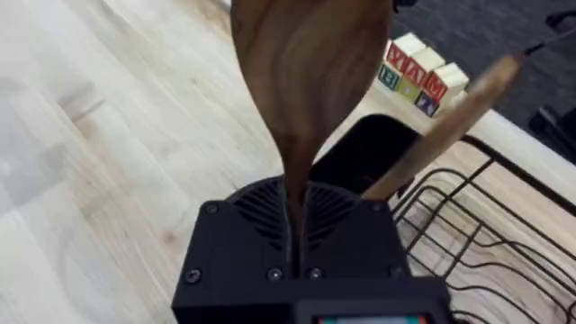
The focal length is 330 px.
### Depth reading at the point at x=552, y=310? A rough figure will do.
32 centimetres.

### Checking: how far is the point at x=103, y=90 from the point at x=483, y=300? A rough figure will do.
49 centimetres.

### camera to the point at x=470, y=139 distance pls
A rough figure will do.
30 centimetres.

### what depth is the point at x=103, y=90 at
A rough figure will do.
42 centimetres.

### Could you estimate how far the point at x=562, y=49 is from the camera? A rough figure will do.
173 centimetres.

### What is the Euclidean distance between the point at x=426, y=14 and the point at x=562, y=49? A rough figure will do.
72 centimetres.

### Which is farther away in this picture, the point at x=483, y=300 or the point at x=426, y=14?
The point at x=426, y=14.

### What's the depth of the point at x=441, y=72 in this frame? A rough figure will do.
38 centimetres.

